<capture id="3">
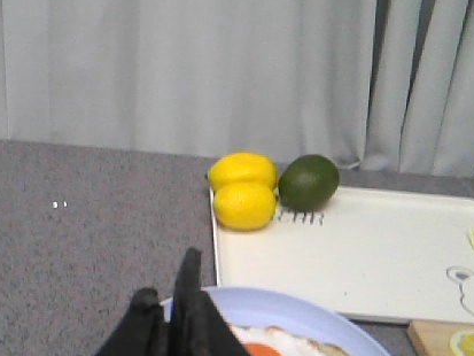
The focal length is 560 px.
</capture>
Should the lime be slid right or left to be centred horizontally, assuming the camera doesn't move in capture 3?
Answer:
left
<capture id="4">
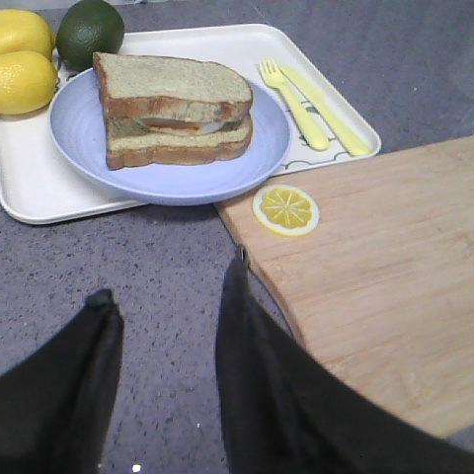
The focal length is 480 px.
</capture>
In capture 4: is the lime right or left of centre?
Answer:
left
